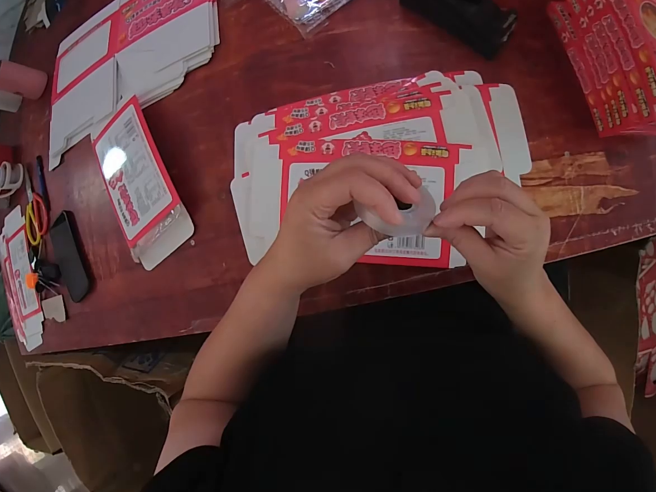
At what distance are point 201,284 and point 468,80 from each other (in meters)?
0.44

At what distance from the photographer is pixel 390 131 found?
38.1cm

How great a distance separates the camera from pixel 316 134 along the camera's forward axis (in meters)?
0.40

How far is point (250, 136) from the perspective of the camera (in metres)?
0.42

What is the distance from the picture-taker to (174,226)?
442mm

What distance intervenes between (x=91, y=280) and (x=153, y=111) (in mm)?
311

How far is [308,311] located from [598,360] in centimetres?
34.7

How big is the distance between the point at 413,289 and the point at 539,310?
17.7 centimetres

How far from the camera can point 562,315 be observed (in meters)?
0.25

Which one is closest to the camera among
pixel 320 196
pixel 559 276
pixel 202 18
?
pixel 320 196

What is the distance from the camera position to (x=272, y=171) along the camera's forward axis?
415 millimetres

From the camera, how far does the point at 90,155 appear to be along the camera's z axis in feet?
1.63

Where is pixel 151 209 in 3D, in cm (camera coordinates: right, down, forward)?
(-25.1, -5.4, 43.9)

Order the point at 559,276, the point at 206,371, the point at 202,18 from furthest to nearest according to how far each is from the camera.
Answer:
the point at 559,276, the point at 202,18, the point at 206,371

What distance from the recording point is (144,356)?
0.57 meters

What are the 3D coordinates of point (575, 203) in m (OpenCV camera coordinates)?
(0.308, -0.057, 0.346)

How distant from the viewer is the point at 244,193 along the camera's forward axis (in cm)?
43.0

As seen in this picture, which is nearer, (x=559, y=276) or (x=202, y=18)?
(x=202, y=18)

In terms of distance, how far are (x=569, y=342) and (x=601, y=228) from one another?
200 mm

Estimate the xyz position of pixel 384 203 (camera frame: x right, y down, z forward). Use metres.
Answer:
(0.035, -0.027, 0.214)

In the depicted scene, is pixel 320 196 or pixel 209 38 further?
pixel 209 38

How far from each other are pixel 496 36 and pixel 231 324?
17.48 inches
